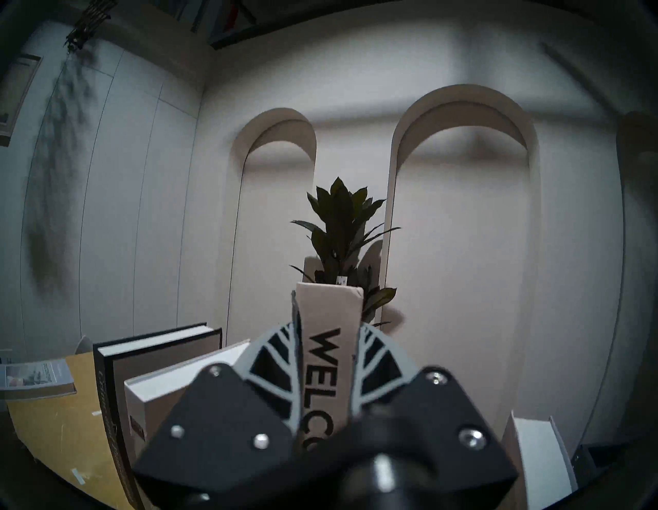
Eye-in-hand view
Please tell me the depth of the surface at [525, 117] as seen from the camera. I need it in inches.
45.0 in.
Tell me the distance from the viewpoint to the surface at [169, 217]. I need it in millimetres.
1962 mm.
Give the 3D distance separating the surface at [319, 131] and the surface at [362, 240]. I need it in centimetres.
83.8 cm.
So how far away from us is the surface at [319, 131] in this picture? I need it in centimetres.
162.1 cm.
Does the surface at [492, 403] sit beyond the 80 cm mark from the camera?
Yes.
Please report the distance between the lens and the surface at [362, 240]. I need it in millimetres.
1330 mm.
